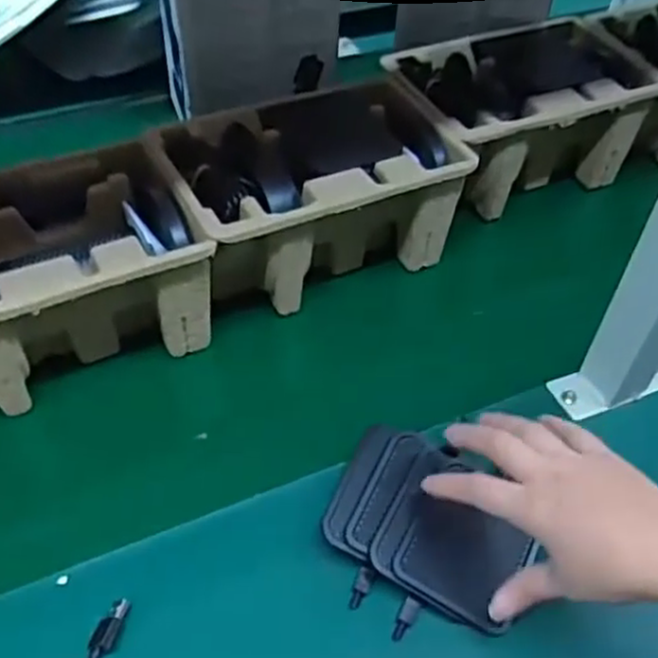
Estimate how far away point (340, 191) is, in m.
0.544
